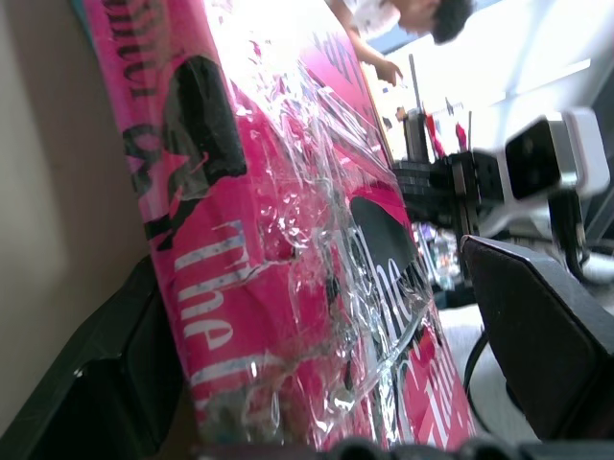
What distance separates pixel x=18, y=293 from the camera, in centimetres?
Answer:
7.7 cm
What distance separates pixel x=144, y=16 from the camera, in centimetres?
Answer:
6.5 cm
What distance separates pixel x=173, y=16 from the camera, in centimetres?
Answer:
6.6 cm
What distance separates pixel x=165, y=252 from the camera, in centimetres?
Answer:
6.3 cm
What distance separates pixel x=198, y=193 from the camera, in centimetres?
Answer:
6.2 cm
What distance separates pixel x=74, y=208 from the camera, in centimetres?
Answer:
9.5 cm
